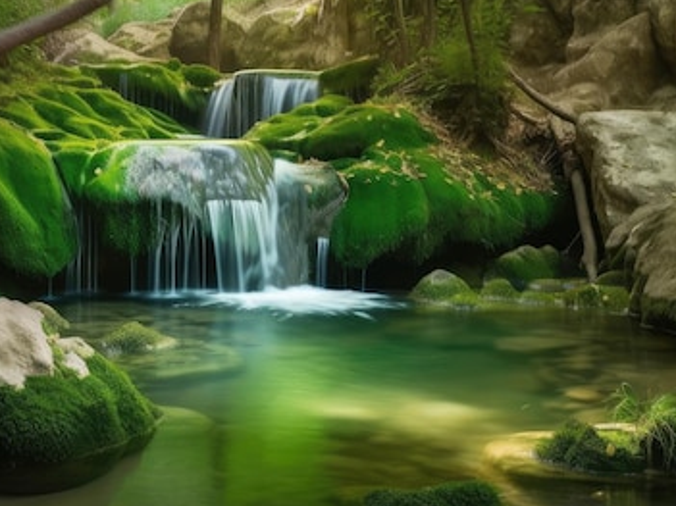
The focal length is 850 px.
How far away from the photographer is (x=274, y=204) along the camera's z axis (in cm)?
1290

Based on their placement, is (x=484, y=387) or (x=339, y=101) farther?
(x=339, y=101)

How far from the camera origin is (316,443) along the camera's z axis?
212 inches

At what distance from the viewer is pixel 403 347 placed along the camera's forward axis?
8593 millimetres

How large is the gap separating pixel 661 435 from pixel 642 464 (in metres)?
0.20

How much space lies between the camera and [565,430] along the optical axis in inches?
205

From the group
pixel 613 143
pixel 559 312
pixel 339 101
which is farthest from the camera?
pixel 339 101

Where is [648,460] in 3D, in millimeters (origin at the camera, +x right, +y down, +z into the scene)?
(1726, 1158, 4998)

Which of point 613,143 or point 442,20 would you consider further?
point 442,20

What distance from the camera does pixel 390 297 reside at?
40.1ft

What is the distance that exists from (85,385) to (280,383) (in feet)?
7.41

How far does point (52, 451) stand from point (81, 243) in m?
7.49

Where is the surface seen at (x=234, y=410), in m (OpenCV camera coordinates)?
(-0.75, 1.13, 6.09)

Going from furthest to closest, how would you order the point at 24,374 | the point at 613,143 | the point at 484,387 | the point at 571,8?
the point at 571,8
the point at 613,143
the point at 484,387
the point at 24,374

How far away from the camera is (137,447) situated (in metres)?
5.05

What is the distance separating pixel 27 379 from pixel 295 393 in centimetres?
250

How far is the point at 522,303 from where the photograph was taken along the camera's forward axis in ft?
37.8

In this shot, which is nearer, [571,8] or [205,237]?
[205,237]

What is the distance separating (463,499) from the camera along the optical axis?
4019mm

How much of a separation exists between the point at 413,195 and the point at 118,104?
6.25 metres

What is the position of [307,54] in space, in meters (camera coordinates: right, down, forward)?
(-0.86, -5.53, 23.33)

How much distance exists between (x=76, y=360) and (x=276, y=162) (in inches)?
353

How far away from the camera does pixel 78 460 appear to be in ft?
15.4
